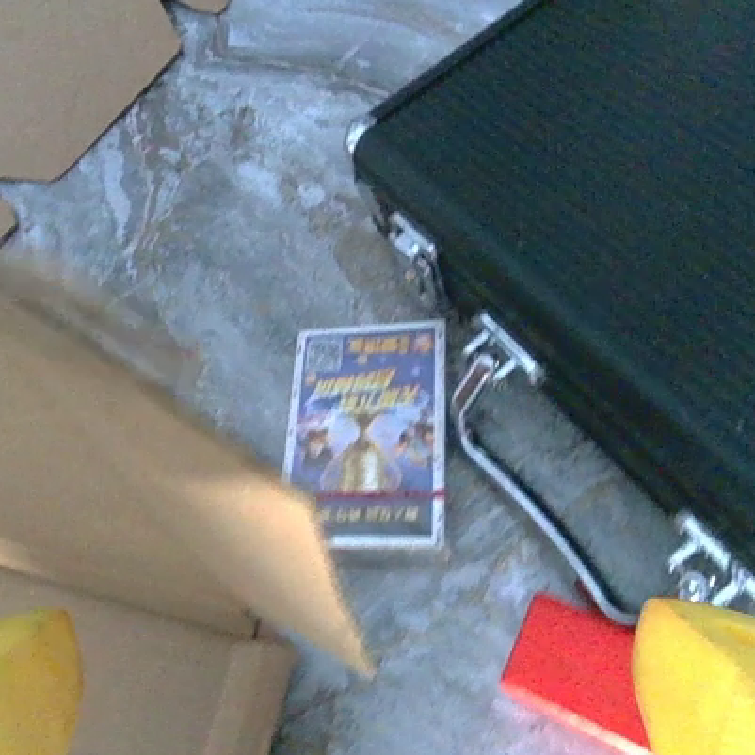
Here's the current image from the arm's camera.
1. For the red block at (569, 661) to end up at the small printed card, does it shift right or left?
Left
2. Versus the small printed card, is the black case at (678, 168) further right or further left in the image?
Right
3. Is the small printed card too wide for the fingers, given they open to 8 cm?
Nope
